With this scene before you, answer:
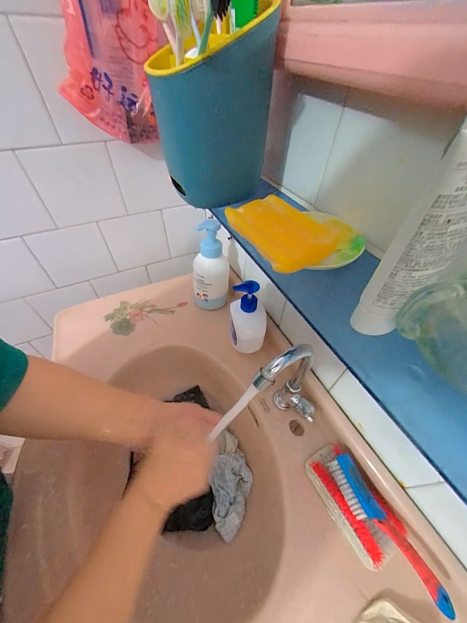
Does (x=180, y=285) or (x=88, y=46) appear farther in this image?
(x=180, y=285)

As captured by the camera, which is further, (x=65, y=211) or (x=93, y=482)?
(x=65, y=211)

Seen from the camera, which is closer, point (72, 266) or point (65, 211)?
point (65, 211)

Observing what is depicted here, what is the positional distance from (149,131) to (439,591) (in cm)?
73.9

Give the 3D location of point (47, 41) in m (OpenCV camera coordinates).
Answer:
(-0.256, -0.371, 0.327)

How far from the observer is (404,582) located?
29.5 centimetres

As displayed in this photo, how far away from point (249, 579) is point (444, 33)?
1.835 feet

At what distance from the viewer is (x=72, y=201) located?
0.493m

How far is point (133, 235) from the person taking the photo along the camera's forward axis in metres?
0.607

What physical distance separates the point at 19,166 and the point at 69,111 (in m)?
0.135

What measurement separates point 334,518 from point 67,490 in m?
0.376

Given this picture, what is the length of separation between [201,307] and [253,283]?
219mm

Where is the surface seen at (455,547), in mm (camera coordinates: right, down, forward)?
(273, 289, 292)

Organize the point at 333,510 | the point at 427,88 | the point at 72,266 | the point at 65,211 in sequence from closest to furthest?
the point at 427,88
the point at 333,510
the point at 65,211
the point at 72,266

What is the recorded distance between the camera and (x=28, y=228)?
0.494 m

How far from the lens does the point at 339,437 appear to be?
387 mm

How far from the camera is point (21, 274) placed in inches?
21.43

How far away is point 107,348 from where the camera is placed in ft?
1.612

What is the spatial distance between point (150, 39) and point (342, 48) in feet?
1.058

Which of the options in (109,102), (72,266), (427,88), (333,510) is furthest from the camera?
(72,266)

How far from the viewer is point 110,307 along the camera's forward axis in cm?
57.7

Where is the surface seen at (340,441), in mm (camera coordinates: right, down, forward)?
(174, 210, 385)

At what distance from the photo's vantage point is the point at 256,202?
10.24 inches
